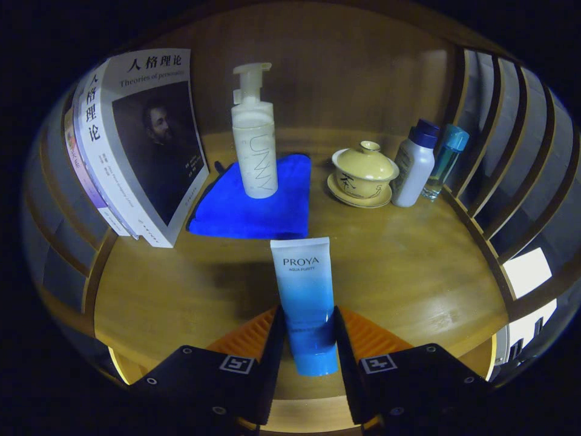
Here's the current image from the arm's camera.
### What's the distance from my viewpoint to the point at (331, 355)? Reply in plain English.
10.2 cm.

### Quick one: the point at (226, 352) nearer the lens than the point at (354, 203)?
yes

### Estimate the distance that separates the point at (226, 352) and the point at (354, 203). Reply in plain English.
Close to 21.8 cm.

### Find the distance between the point at (148, 295) and the camera. Reply in plain English.
Its depth is about 15.7 cm.

### What is the distance between the point at (331, 355) and the point at (276, 225), measured point to point? Reply in plain English.
The distance is about 15.1 cm.

